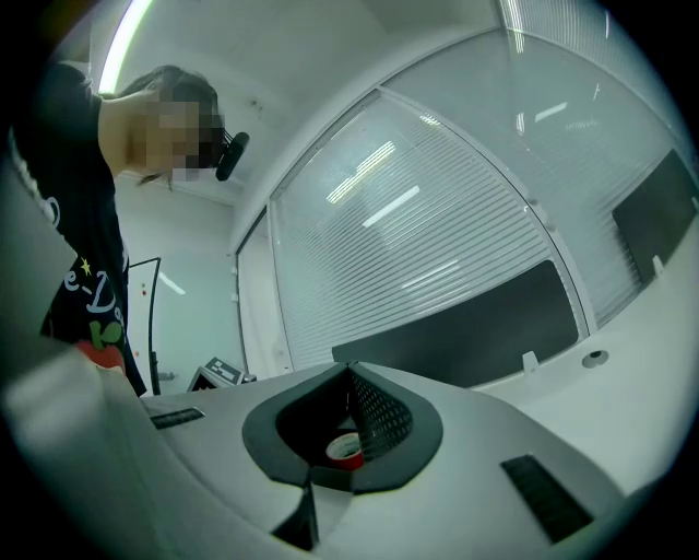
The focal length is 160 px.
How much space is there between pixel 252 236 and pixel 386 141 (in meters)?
1.590

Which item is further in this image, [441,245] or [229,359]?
[229,359]

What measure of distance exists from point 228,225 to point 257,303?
1.259 m

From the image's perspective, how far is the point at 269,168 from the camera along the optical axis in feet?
4.817

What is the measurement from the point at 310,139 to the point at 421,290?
1.327 meters

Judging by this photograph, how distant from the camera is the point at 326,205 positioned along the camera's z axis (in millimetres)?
848

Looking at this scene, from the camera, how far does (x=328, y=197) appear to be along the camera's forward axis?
847 millimetres

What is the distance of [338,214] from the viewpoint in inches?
30.73

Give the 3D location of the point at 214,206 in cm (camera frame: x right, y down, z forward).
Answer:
(-201.7, -109.3, 193.8)

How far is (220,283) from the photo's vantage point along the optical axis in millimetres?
1523

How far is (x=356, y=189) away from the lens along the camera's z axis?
0.730 meters

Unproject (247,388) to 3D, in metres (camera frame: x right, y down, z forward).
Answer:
(-0.048, 0.051, 0.062)

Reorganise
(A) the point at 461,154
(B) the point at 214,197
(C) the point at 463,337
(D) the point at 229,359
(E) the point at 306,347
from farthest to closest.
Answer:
(B) the point at 214,197
(D) the point at 229,359
(E) the point at 306,347
(A) the point at 461,154
(C) the point at 463,337

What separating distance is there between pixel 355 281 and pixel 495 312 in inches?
19.05

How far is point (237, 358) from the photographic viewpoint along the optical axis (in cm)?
133.5

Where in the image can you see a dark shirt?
(94, 224)

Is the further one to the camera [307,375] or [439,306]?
[439,306]

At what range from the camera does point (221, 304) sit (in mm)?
1445
